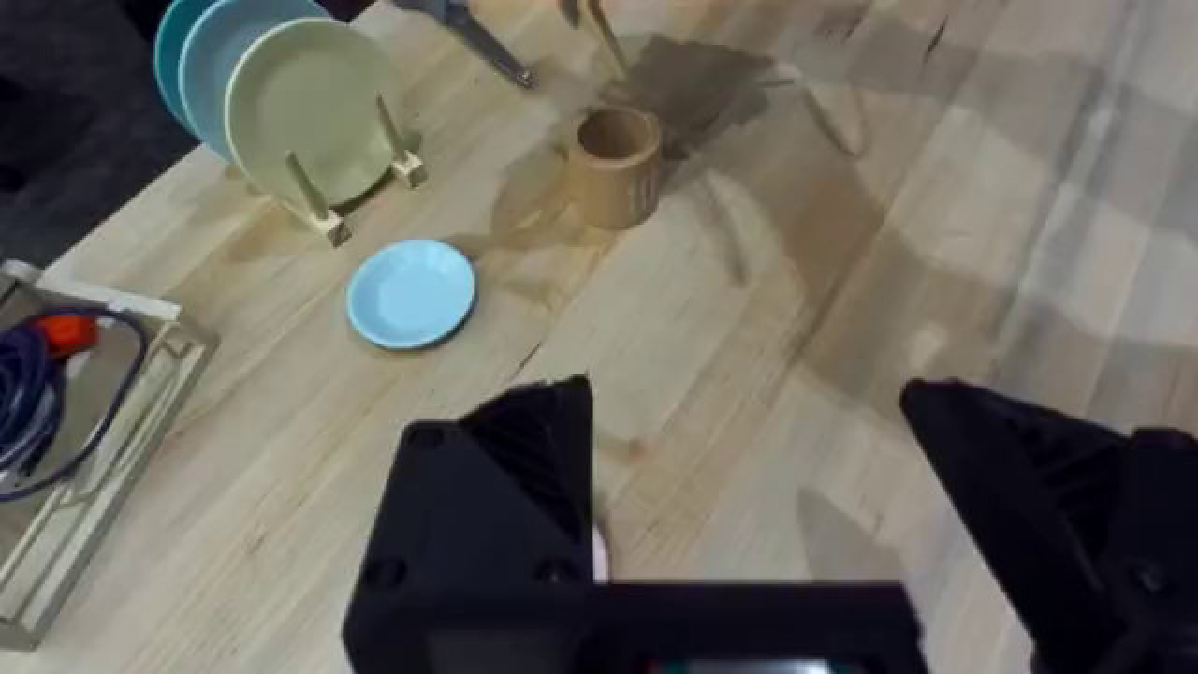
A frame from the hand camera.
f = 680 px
<question>How much is the width of the light-blue plate?
(A) 1.1 inches
(B) 3.2 inches
(C) 1.9 inches</question>
<answer>B</answer>
<question>What distance separates the light-blue plate from the camera?
(A) 24.2 inches
(B) 11.8 inches
(C) 34.7 inches
(D) 16.9 inches</question>
<answer>D</answer>
